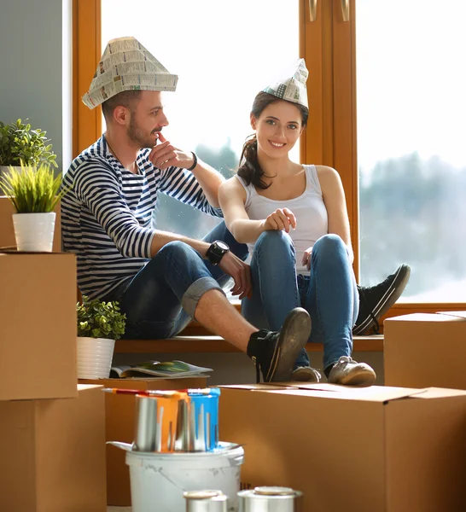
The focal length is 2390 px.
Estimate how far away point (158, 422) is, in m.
5.769
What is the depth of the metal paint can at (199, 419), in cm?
577.2
